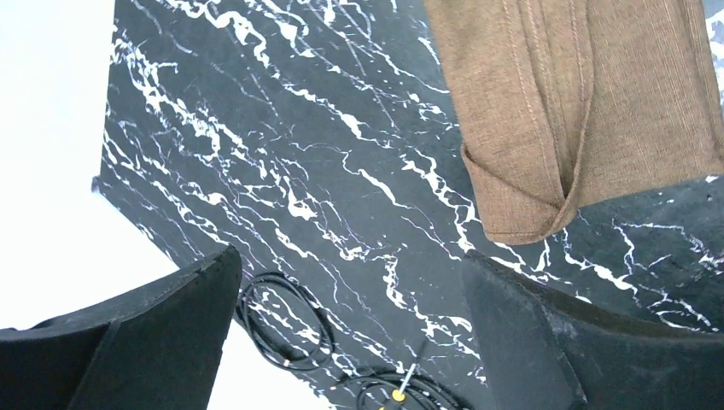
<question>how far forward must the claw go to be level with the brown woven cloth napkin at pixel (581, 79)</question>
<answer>Roughly 14.7 cm.</answer>
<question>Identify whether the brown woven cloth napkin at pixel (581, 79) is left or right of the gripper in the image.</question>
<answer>Right.</answer>
